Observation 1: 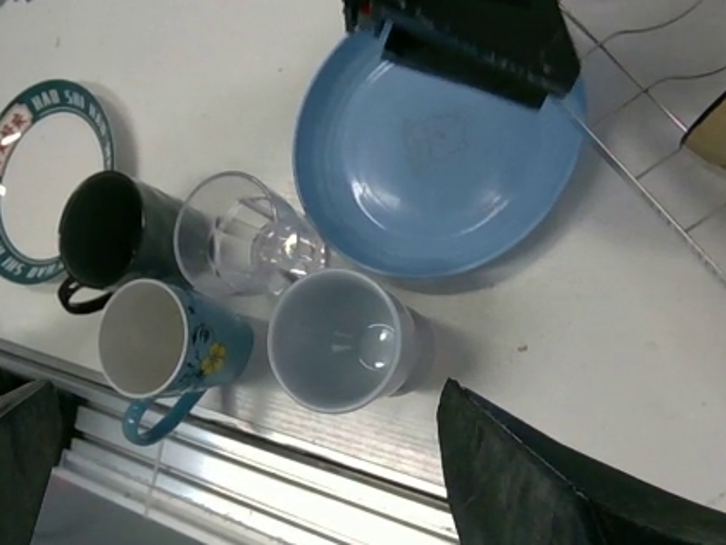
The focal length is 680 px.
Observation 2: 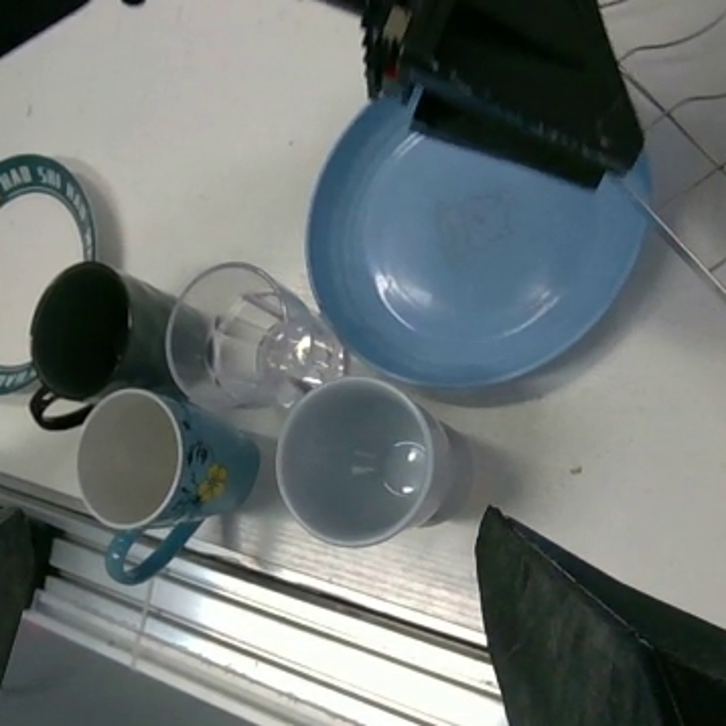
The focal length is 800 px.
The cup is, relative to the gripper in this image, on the left.
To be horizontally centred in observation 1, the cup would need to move right.
